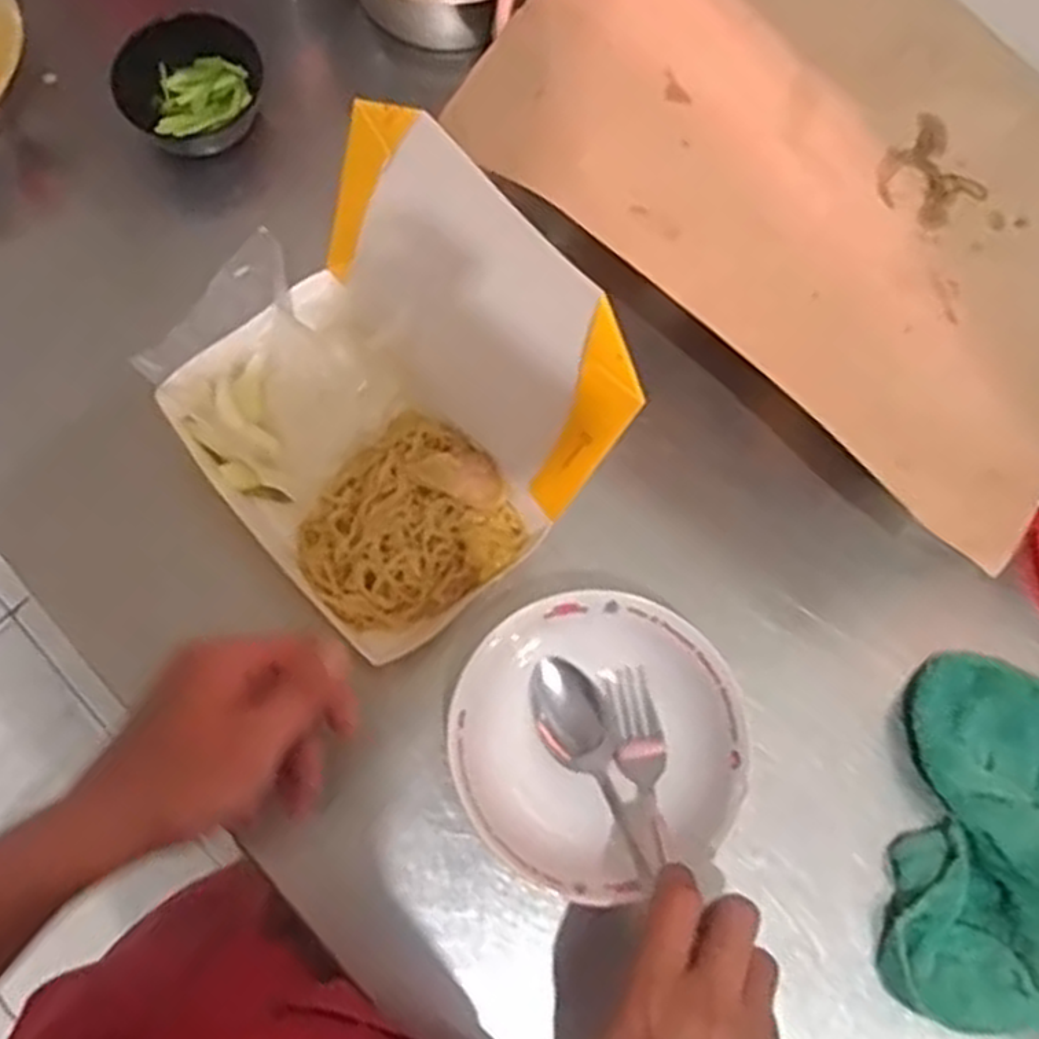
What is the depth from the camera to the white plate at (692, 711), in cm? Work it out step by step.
Edges: (600, 589), (600, 908)
Real size across the view ≈ 16.4 cm
Size in the image = 908 - 589 = 319 px
Focal length ≈ 1020 px
Depth = focal length * real size / size in the image = 1020 * 16.4 / 319 = 52.4 cm
